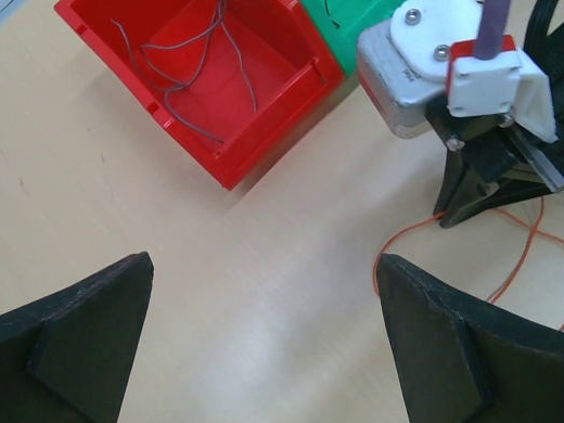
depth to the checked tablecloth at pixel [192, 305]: checked tablecloth not visible
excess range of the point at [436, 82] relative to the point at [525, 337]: 73 mm
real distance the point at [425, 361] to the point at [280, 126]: 225 mm
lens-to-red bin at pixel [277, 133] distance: 304 mm
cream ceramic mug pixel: cream ceramic mug not visible
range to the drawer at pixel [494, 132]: drawer not visible
